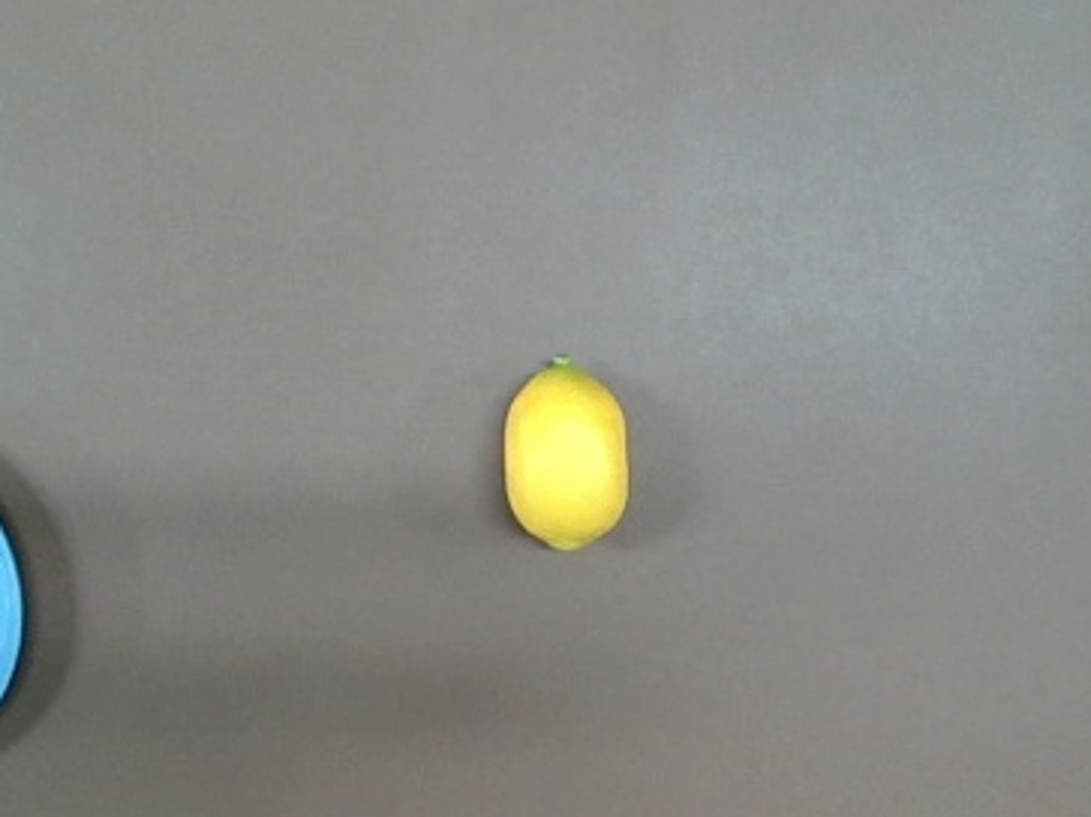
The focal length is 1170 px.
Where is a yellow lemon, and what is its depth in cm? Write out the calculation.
Position in the image: (569, 476)
Endpoints: (566, 358), (566, 548)
Size in pixels = 548 - 358 = 190 px
True size ≈ 9.1 cm
Distance from the camera = focal length · true size / size in pixels = 1170 · 9.1 / 190 = 56.0 cm
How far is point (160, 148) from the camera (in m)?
0.578
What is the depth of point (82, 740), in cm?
63.3
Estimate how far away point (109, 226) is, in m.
0.585
